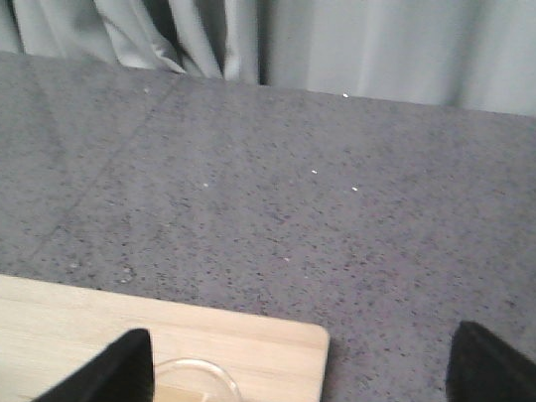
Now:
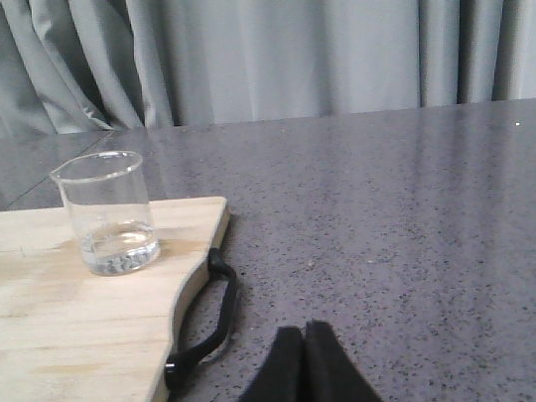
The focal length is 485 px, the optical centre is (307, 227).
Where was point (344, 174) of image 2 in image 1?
[478, 275]
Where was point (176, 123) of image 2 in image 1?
[261, 79]
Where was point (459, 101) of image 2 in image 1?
out of view
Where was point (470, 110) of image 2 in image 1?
out of view
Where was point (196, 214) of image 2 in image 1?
[288, 368]
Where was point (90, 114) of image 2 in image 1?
[160, 53]
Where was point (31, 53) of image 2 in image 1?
out of view
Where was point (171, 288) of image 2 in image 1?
out of view
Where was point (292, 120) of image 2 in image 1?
[407, 109]
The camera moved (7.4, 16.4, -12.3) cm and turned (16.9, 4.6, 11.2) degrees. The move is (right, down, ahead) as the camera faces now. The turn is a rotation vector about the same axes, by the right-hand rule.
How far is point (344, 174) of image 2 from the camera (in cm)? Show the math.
Match in image 1: (478, 275)
Lens distortion: small
With the camera's turn undone = (478, 275) rotated by (-16.9, -4.6, -11.2) degrees = (465, 391)
Shift in y = 391 - 174 = 217 px
Pixels from centre = 391 - 227 = 164 px
Depth = (focal length * move down - pixels from centre * move ahead) / shift = (485 * 16.4 - 164 * (-12.3)) / 217 = (7954 - (-2017.2)) / 217 = 9971.2 / 217 = 46.0 cm
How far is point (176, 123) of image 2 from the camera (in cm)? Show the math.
Match in image 1: (261, 79)
Lens distortion: small
With the camera's turn undone = (261, 79) rotated by (-16.9, -4.6, -11.2) degrees = (211, 240)
Shift in y = 240 - 123 = 117 px
Pixels from centre = 240 - 227 = 13 px
Depth = (focal length * move down - pixels from centre * move ahead) / shift = (485 * 16.4 - 13 * (-12.3)) / 117 = (7954 - (-159.9)) / 117 = 8113.9 / 117 = 69.3 cm
